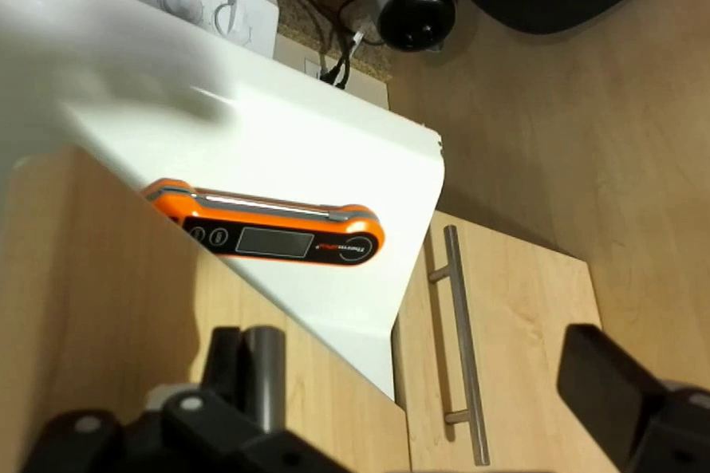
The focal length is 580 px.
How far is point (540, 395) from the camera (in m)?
0.563
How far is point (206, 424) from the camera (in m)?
0.108
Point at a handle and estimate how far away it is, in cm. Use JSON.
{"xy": [471, 415], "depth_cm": 46.5}
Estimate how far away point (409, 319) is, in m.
0.505
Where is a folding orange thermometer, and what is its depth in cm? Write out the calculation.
Pixel: (244, 226)
Opposite edges: (258, 256), (266, 199)
Apparent size = √((266 - 258)² + (256 - 199)²) = 58 px
Actual size ≈ 3.6 cm
Depth = focal length · actual size / apparent size = 580 · 3.6 / 58 = 36.0 cm
